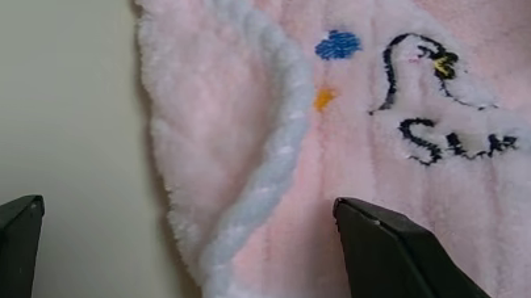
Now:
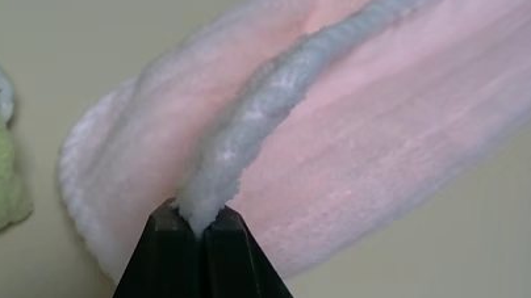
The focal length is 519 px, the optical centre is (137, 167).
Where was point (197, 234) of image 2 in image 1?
on the gripper
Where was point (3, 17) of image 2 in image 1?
out of view
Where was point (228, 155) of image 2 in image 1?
moved
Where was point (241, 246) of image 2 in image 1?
on the gripper
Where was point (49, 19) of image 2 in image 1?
out of view
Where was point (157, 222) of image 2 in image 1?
on the gripper
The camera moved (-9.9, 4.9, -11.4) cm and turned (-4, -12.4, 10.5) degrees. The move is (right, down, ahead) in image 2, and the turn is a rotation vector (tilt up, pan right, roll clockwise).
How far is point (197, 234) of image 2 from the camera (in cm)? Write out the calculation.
Match in image 1: it moves with the camera, so can't triangulate
Depth ≈ 10.2 cm
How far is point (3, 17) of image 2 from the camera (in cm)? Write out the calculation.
Match in image 1: out of view, so can't triangulate
Depth ≈ 26.3 cm
